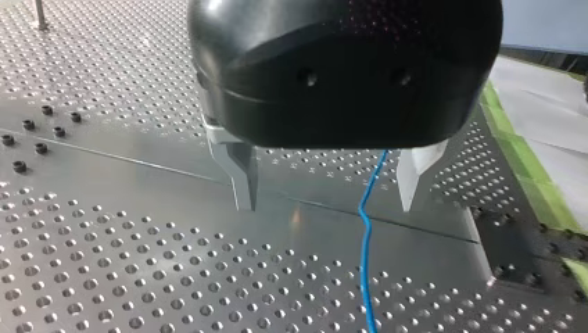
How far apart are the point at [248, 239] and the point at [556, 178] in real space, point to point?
About 42.9 cm apart.
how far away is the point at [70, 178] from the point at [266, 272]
The distance is about 19.0 cm.
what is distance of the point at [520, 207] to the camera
It's 47.4 cm away.
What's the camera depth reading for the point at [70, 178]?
The depth is 36.3 cm.
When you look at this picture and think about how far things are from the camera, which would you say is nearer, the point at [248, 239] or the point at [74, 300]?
The point at [74, 300], I think.
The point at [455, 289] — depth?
That's 35.5 cm.
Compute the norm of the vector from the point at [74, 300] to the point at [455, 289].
approx 28.9 cm
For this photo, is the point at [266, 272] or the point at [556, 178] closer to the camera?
Looks like the point at [266, 272].
